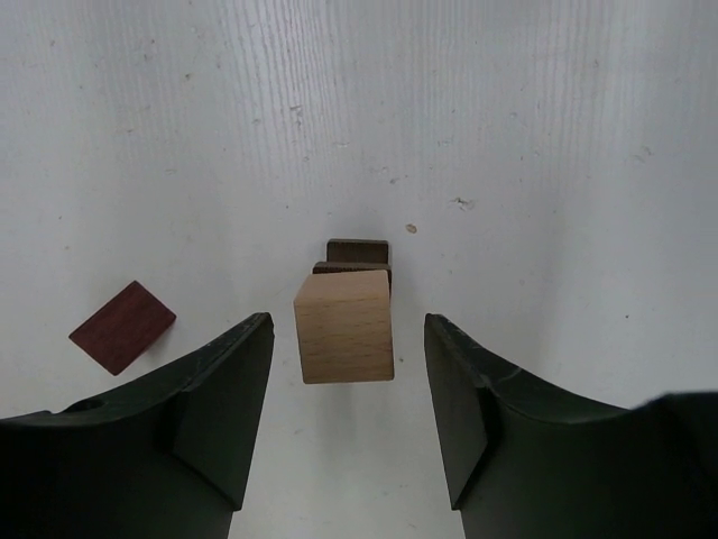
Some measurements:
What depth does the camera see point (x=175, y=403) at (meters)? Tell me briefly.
From the viewpoint of this photo, point (x=175, y=403) is 0.077 meters away.

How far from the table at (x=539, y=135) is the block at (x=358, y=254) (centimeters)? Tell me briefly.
The distance of the block at (x=358, y=254) from the table at (x=539, y=135) is about 10.0 centimeters.

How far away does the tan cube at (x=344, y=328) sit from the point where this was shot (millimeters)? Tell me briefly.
Measured from the camera, the tan cube at (x=344, y=328) is 136 millimeters away.

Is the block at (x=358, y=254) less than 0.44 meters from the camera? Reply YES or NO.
YES.

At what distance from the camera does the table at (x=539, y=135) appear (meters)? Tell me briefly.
From where the picture was taken, the table at (x=539, y=135) is about 0.202 meters away.

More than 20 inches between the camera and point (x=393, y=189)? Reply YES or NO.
NO.

